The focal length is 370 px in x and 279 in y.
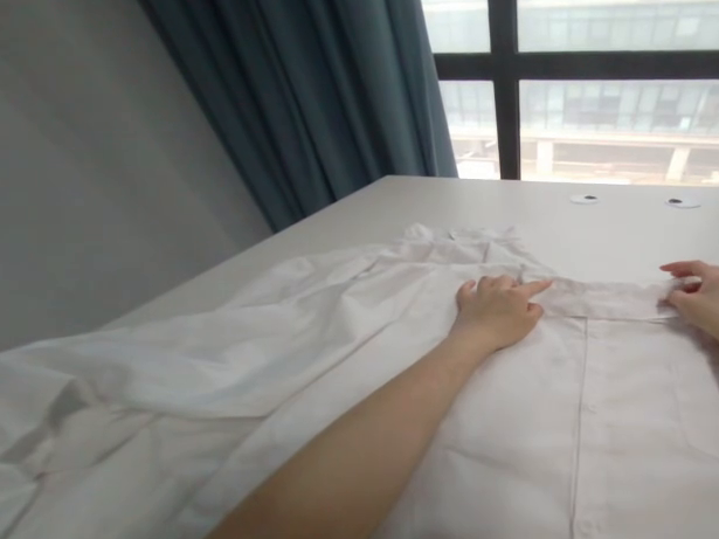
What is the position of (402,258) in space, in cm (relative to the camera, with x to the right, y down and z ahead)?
(5.5, -2.1, 52.9)

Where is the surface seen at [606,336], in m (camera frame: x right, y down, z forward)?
(0.229, 0.081, 0.301)

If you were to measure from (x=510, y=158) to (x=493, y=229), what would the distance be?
784mm

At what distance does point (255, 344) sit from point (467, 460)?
0.241 m

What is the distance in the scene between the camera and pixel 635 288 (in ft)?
1.123

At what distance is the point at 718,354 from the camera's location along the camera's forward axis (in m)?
0.239

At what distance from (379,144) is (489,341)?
43.45 inches

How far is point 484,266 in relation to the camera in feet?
1.513

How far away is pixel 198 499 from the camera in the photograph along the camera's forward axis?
253 mm

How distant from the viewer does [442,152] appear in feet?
3.890

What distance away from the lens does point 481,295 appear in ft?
1.224

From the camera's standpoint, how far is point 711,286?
26.4cm

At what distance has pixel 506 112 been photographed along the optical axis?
117.3 cm

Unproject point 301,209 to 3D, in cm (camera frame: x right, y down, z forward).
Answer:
(-15.8, -24.7, 145.3)

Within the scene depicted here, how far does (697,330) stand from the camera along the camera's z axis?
26.9cm
